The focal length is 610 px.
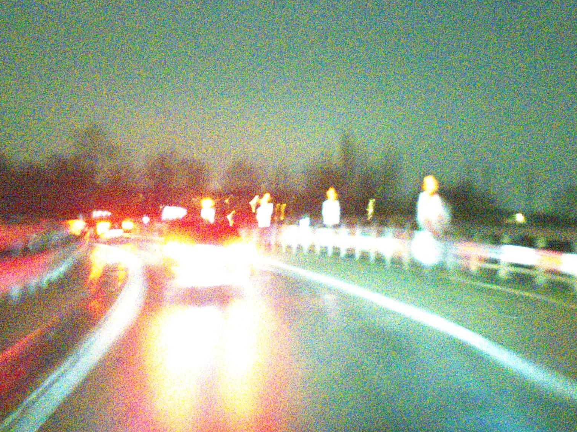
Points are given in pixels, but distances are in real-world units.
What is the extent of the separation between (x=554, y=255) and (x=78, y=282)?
1049 cm

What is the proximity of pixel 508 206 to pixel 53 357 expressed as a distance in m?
23.7

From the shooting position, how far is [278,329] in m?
8.96

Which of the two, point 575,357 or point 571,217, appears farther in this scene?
point 571,217

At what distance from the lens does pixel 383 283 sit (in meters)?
14.5

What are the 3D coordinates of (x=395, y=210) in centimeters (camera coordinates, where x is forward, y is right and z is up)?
(1803, 317, 15)

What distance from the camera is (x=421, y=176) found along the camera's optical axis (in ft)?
58.1

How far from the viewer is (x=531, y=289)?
12.5m

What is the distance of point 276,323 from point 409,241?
9.62 meters

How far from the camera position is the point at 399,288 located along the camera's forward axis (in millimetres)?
14028

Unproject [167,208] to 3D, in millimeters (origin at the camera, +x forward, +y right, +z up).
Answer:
(46647, -9124, 556)

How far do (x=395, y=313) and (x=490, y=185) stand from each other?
19.5 metres

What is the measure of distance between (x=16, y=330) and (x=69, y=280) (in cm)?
675

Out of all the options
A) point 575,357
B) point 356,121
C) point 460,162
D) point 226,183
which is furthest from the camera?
point 226,183

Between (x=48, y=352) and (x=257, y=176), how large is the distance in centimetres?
2547

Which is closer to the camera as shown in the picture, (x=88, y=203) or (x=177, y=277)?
(x=177, y=277)

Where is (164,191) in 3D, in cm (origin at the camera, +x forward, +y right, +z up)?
(4666, -935, 175)

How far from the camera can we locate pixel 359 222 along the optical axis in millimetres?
25275

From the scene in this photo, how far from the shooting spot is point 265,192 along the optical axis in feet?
107

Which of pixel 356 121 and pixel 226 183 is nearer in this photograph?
pixel 356 121

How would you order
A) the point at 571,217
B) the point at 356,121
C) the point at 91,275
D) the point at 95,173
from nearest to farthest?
the point at 571,217 < the point at 91,275 < the point at 356,121 < the point at 95,173

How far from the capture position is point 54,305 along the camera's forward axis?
10.9 meters

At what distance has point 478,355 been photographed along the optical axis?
7261mm
